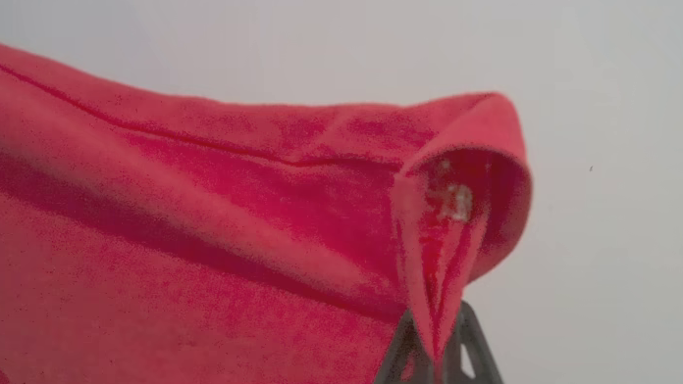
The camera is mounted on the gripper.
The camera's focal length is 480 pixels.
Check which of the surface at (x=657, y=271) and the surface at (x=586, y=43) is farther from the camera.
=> the surface at (x=586, y=43)
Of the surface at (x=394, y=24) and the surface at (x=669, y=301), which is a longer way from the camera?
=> the surface at (x=394, y=24)
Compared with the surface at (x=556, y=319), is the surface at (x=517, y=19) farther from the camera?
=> yes
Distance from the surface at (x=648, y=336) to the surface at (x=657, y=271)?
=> roughly 2.0 inches
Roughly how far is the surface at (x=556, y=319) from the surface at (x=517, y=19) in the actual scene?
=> roughly 9.6 inches
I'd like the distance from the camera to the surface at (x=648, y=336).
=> roughly 12.1 inches
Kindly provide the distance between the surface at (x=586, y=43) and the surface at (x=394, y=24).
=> roughly 6.3 inches
